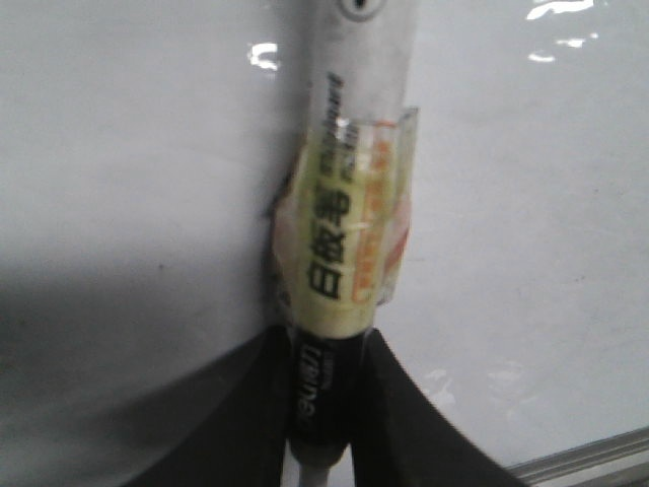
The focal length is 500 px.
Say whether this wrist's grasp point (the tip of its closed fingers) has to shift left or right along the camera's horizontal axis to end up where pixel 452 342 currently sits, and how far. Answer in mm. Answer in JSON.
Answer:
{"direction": "right", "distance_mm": 34}

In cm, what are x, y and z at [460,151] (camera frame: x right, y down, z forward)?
(3.0, -1.6, 11.1)

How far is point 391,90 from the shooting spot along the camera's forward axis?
0.079 meters

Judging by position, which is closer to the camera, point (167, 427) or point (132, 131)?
point (132, 131)

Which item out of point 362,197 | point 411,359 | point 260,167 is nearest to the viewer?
point 362,197

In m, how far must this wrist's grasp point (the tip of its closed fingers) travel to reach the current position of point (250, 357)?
0.017

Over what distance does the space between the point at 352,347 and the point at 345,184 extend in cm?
3.1

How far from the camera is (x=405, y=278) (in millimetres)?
120

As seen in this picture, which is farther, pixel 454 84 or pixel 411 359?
pixel 411 359

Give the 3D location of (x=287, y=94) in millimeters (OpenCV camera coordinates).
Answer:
(-7, -25, 98)

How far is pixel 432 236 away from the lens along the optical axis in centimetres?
11.8

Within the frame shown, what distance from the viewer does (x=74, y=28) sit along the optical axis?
85mm

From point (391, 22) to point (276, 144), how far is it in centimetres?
3.5

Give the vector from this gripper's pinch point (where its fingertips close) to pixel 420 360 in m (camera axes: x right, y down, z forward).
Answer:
(0.025, 0.003, 0.016)

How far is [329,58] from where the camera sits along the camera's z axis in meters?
0.076

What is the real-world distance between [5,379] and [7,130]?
54 mm

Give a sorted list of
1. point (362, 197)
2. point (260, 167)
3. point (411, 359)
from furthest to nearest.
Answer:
point (411, 359) > point (260, 167) > point (362, 197)

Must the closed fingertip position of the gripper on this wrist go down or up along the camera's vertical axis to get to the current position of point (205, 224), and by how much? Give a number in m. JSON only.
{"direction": "up", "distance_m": 0.033}

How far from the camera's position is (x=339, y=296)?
0.085m

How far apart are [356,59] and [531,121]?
2.20 inches

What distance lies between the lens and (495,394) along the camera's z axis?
0.145 metres

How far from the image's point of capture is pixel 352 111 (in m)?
0.077

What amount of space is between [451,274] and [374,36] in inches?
2.69

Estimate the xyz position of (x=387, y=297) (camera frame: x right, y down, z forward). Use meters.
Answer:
(0.013, 0.016, 0.106)

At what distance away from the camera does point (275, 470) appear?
68 millimetres

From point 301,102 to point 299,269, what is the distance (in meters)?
0.034
